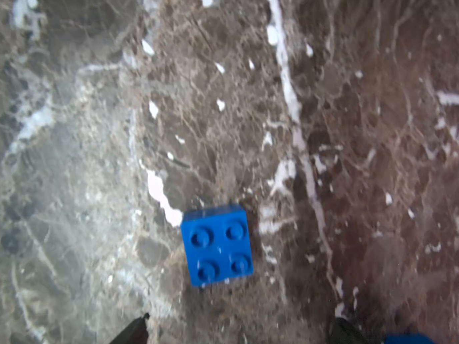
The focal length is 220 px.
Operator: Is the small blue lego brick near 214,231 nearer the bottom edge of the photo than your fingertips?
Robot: No.
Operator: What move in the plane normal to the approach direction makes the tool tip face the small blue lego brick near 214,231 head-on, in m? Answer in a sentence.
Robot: Slide 0.012 metres to the left and 0.028 metres up.
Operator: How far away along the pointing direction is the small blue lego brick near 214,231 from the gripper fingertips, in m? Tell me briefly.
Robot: Around 0.027 metres forward.
